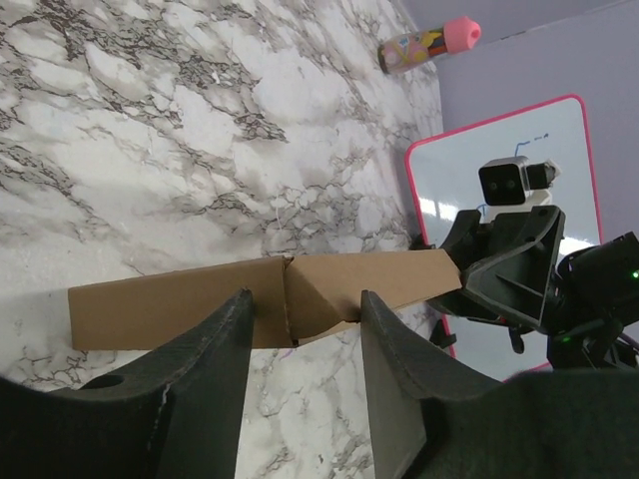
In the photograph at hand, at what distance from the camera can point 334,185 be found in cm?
45.9

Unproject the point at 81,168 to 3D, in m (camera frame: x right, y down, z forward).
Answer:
(-0.123, -0.037, 0.225)

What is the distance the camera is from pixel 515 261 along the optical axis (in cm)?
32.5

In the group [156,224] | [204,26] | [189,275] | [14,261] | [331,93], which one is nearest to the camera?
[189,275]

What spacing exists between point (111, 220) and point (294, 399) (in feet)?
0.685

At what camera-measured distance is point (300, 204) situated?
396 millimetres

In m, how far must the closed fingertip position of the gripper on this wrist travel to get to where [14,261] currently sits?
0.139

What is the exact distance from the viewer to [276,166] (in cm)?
37.2

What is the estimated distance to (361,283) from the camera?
0.174m

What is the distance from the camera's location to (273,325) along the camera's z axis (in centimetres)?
14.9

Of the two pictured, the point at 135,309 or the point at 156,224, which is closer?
the point at 135,309

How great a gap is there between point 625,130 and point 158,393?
914mm

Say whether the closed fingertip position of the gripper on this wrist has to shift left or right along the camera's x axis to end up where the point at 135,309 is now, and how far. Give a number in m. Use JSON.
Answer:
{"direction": "left", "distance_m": 0.075}

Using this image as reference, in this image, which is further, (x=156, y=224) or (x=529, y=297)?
(x=529, y=297)

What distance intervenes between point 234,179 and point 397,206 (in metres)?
0.338

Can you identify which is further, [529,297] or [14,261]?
[529,297]

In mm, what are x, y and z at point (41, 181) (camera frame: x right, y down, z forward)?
(-132, -28, 207)

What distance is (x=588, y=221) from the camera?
67.3 centimetres

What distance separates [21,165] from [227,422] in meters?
0.171

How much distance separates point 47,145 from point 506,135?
0.588 m

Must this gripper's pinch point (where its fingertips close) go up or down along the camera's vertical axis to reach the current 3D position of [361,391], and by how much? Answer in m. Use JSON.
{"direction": "down", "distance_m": 0.142}

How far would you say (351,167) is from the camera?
499 millimetres

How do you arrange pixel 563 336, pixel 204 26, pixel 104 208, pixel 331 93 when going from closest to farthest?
pixel 104 208, pixel 204 26, pixel 563 336, pixel 331 93

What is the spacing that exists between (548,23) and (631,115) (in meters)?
0.240

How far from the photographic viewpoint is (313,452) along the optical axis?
0.373 meters

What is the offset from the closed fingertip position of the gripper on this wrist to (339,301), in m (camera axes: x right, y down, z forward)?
(0.012, 0.001, 0.003)

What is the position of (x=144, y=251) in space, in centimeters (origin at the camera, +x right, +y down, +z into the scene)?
(-10.1, 0.7, 25.1)
